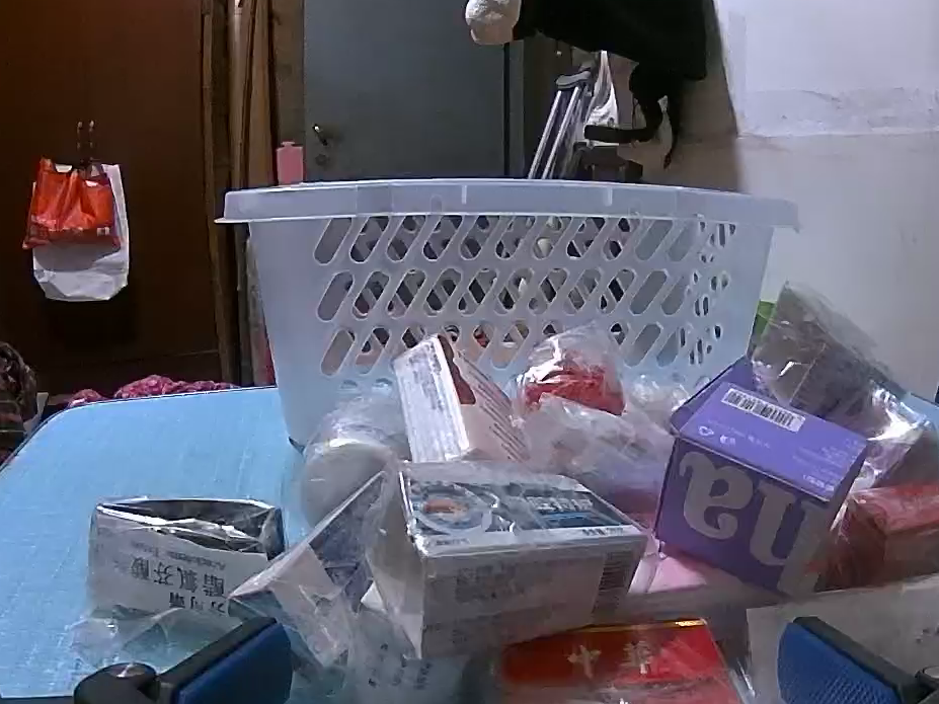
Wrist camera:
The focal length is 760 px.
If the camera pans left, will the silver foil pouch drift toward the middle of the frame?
yes

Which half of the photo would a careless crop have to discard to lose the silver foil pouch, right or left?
left

